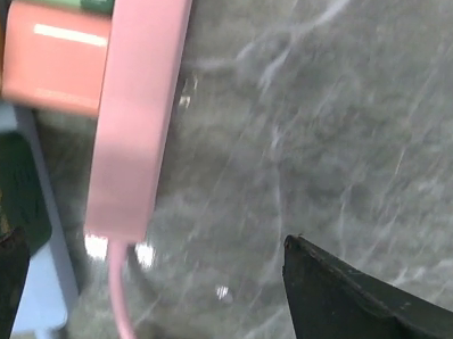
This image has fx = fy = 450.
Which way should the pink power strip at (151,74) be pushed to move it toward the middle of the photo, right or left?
right
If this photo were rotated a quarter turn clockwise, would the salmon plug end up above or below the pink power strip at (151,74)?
above
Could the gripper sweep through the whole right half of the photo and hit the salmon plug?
no
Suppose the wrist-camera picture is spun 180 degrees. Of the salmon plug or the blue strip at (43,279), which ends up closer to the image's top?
the blue strip
